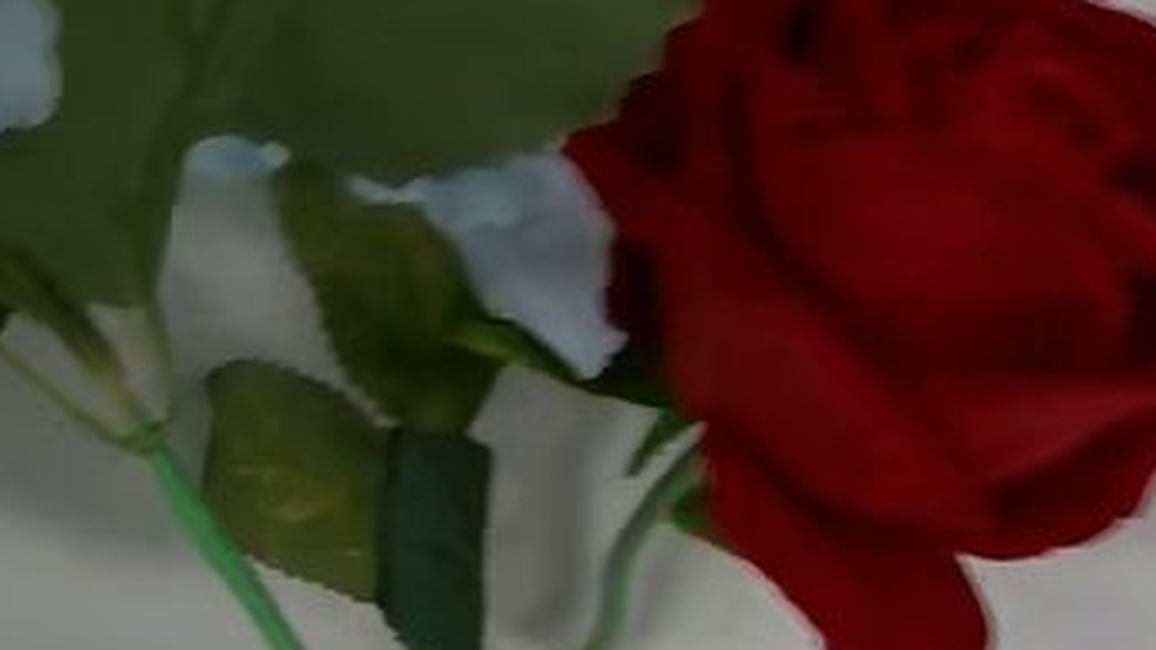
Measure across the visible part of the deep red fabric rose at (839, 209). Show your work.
Actual size ≈ 7.2 cm
Endpoints: (667, 51), (1146, 491)
Size in the image = sqrt((1146 - 667)^2 + (491 - 51)^2) = 650 px
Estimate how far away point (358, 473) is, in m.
0.220
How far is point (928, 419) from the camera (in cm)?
13.2
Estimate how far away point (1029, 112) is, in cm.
13.7
